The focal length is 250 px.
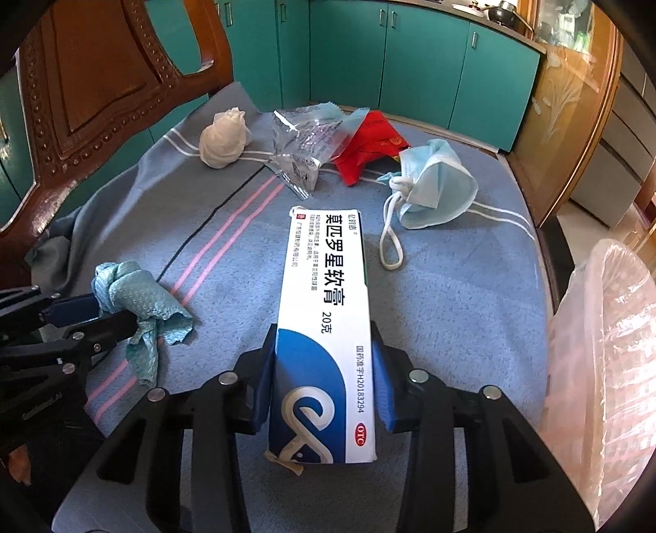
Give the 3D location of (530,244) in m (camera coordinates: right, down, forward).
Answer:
(0.171, -0.018, 0.158)

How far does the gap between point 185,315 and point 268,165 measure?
16.0 centimetres

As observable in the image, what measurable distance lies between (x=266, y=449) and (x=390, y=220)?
15.1 centimetres

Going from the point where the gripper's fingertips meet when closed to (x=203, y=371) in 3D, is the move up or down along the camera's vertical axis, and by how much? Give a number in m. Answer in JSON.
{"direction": "down", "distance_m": 0.019}

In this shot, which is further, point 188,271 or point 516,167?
point 516,167

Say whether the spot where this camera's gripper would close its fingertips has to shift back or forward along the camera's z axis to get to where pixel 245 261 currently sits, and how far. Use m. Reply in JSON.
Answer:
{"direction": "forward", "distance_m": 0.028}

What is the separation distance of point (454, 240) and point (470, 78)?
1.39 metres

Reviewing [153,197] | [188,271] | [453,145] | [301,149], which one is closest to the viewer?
[188,271]

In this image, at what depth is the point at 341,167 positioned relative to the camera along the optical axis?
20.0cm

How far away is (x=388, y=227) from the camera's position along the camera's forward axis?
0.17 meters

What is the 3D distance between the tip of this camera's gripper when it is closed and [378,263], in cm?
5.5

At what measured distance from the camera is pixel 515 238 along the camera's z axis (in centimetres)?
16.1

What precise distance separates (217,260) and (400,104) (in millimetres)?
1464

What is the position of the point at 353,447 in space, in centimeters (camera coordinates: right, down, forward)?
(1.1, 6.9, 7.7)

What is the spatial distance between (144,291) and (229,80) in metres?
0.33

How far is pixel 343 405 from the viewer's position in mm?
86

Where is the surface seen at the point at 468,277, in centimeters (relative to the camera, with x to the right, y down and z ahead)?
(9.2, 0.8, 14.3)

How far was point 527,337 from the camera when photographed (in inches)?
4.47

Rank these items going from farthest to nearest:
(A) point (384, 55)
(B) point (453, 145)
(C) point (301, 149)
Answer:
(A) point (384, 55), (B) point (453, 145), (C) point (301, 149)

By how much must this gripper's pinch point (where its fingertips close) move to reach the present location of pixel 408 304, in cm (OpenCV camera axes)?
(4.6, -1.5, 0.6)

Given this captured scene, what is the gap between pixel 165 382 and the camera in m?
0.11

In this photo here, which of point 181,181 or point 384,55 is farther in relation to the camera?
point 384,55

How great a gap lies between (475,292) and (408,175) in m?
0.08

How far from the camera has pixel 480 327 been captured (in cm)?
12.3

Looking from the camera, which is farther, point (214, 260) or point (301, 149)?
point (301, 149)

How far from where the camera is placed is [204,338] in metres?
0.13

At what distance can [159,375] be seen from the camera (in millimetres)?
110
